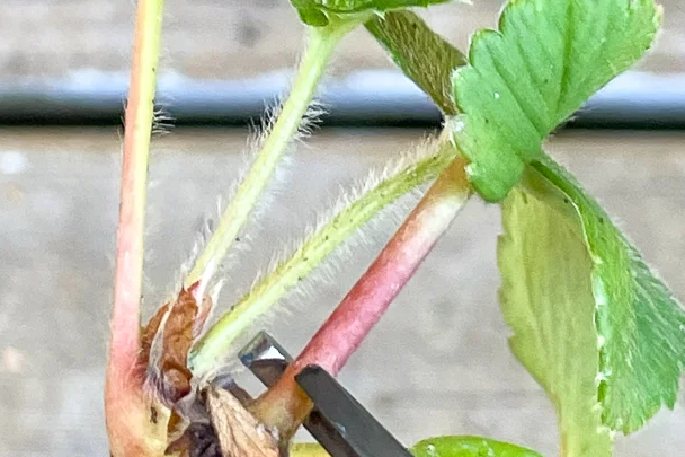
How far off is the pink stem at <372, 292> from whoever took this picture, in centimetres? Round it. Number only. 14
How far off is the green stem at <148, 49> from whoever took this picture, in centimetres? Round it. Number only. 14
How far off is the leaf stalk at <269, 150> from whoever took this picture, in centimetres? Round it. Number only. 14
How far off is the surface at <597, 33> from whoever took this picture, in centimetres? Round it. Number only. 13
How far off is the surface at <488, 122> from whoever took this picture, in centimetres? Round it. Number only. 13
